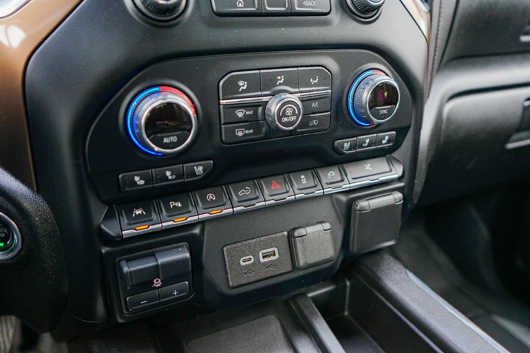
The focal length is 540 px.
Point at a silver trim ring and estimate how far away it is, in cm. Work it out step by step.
Location: (182, 105)
Edge pixels: (150, 146), (187, 104)
Size in pixels = sqrt((187 - 150)^2 + (146 - 104)^2) = 56 px
Real size: about 4.3 cm
Distance = focal length * real size / size in pixels = 540 * 4.3 / 56 = 41.5 cm
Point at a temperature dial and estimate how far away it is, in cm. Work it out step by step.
Location: (161, 121)
Edge pixels: (126, 124), (196, 118)
Size in pixels = sqrt((196 - 126)^2 + (124 - 118)^2) = 70 px
Real size: about 5.4 cm
Distance = focal length * real size / size in pixels = 540 * 5.4 / 70 = 41.7 cm
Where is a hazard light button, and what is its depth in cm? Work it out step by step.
Location: (276, 189)
Edge pixels: (257, 181), (294, 197)
Size in pixels = sqrt((294 - 257)^2 + (197 - 181)^2) = 40 px
Real size: about 3.6 cm
Distance = focal length * real size / size in pixels = 540 * 3.6 / 40 = 48.6 cm
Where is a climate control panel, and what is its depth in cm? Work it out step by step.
Location: (245, 121)
Edge pixels: (86, 147), (410, 95)
Size in pixels = sqrt((410 - 86)^2 + (147 - 95)^2) = 328 px
Real size: about 27.2 cm
Distance = focal length * real size / size in pixels = 540 * 27.2 / 328 = 44.8 cm
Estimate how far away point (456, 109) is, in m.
0.615
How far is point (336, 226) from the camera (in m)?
0.538
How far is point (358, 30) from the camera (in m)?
0.476
